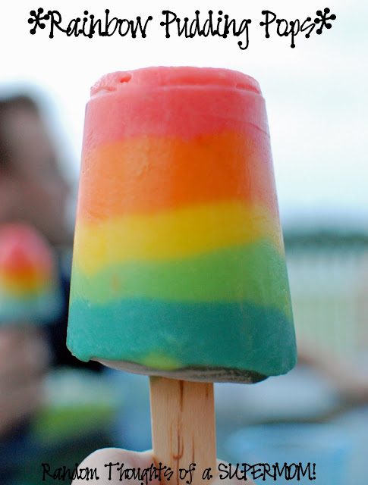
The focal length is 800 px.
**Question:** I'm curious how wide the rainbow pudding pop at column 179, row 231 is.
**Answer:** 0.057 m.

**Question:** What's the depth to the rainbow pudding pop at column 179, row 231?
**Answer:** 0.217 m.

